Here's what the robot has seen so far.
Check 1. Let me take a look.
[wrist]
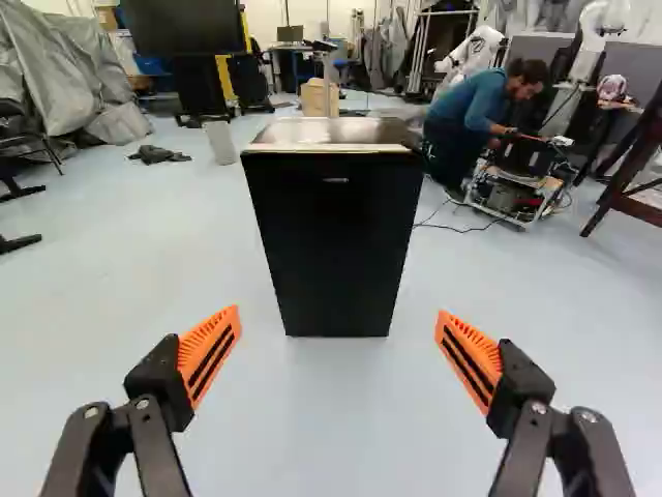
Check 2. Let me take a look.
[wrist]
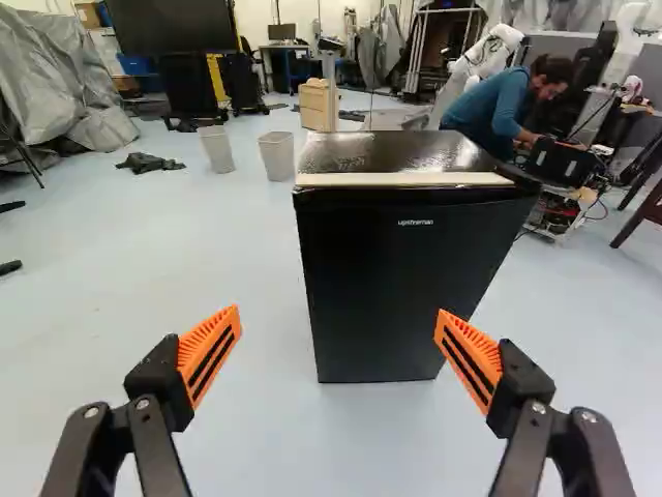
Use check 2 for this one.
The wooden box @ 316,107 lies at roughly 3320 mm from the camera.
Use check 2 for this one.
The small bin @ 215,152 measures 240 mm across.
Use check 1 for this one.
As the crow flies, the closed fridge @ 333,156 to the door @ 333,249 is 271 mm.
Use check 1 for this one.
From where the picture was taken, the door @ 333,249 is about 754 mm away.
